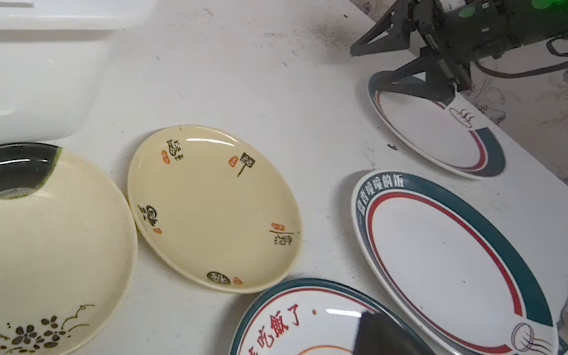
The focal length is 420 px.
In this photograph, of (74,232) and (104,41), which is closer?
(104,41)

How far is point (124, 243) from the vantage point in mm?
289

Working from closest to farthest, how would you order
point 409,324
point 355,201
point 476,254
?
point 409,324, point 355,201, point 476,254

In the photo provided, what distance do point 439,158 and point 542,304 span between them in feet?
0.563

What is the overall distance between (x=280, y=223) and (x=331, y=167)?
0.118m

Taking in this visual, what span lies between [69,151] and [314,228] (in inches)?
8.90

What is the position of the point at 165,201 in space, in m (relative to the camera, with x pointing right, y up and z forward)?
(-0.098, -0.019, 0.344)

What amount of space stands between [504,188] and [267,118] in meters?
0.304

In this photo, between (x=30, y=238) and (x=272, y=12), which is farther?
(x=272, y=12)

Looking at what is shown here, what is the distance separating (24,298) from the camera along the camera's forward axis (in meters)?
0.243

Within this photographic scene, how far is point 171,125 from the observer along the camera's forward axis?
402mm

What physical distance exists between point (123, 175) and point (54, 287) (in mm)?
107

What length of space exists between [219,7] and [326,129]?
239 millimetres

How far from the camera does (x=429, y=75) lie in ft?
1.785

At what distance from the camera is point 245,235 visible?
0.366 m

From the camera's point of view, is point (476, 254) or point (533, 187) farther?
point (533, 187)

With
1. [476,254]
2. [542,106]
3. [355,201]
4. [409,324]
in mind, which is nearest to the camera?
[409,324]

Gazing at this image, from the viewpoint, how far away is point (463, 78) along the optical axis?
0.535 m

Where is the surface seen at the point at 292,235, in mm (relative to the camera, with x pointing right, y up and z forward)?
(3, -43, 375)

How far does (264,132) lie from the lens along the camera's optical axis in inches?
18.25

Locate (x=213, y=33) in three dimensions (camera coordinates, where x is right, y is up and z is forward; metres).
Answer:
(-0.092, 0.181, 0.544)

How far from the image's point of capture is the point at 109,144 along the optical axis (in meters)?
0.348

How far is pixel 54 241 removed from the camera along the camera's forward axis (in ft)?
0.895
